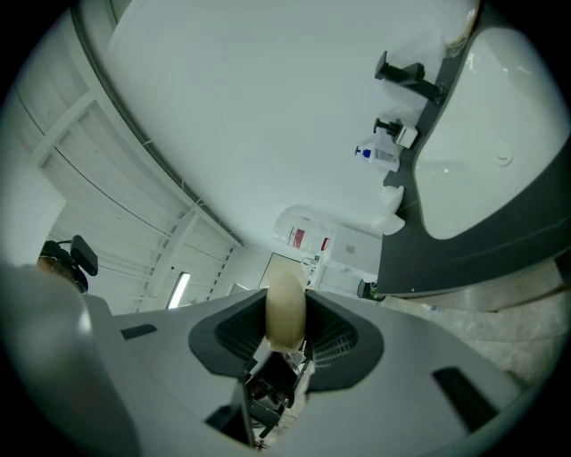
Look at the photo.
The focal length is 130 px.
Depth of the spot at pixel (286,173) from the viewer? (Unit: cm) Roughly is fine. It's roughly 74 cm from the lens.
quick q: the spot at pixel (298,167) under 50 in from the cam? yep
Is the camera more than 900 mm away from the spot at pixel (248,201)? yep
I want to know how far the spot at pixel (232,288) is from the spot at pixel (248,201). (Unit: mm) The distance is about 2779 mm.
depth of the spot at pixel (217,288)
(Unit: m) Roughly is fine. About 3.04 m from the camera.
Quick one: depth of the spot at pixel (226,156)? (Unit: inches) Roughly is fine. 31 in.
